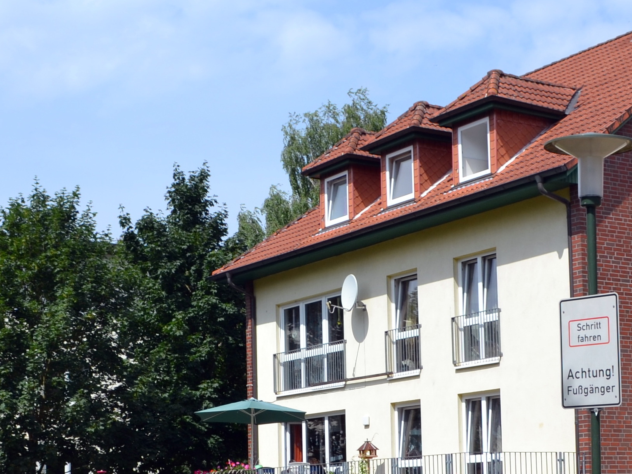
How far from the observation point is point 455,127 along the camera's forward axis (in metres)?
28.6

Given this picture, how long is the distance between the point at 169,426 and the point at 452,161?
10633mm

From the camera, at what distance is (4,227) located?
116 feet

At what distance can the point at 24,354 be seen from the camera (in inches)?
1275

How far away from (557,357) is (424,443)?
3.88m

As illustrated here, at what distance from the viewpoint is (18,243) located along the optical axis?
1351 inches

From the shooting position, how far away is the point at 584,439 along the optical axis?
24.4 m

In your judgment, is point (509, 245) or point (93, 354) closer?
point (509, 245)

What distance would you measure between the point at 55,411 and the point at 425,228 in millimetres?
10488

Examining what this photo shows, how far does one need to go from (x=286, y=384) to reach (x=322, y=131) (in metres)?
16.9

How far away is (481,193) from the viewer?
2604 cm

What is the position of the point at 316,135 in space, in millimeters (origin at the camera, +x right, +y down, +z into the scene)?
(-7, -3473, 47572)

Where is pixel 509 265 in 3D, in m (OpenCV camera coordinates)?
(3.66, 0.56, 26.35)

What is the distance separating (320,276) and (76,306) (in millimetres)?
6492

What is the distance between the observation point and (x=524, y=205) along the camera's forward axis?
1029 inches

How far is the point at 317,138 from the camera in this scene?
4760 centimetres

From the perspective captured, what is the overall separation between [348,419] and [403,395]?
1961 mm

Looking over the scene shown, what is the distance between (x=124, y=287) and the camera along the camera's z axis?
115 feet

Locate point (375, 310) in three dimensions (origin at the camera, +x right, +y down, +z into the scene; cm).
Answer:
(128, 159, 2971)

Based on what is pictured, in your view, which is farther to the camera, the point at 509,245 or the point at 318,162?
the point at 318,162
